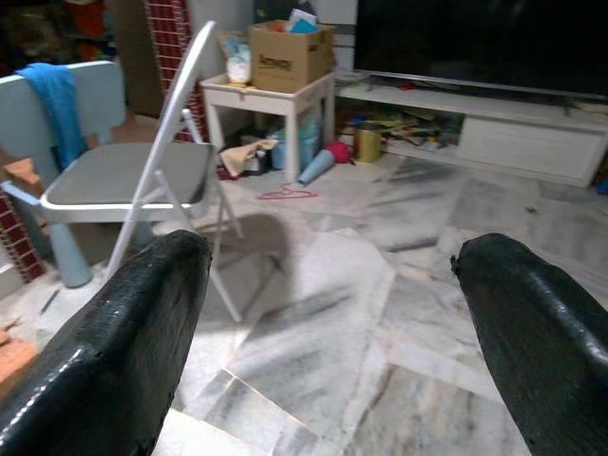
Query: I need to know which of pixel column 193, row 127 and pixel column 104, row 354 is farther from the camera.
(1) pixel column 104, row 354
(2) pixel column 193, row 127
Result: 2
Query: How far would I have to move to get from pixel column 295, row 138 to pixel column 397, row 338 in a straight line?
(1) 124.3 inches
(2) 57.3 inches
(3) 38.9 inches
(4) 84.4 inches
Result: 3
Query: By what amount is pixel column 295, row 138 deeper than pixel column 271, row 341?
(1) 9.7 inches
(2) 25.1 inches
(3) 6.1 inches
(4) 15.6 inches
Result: 2
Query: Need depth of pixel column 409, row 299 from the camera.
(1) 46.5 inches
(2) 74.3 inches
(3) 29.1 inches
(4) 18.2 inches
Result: 1
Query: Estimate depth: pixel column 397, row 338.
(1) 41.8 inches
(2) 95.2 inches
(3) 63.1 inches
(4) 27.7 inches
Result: 1
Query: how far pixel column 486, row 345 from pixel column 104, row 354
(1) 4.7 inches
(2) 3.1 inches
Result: 2
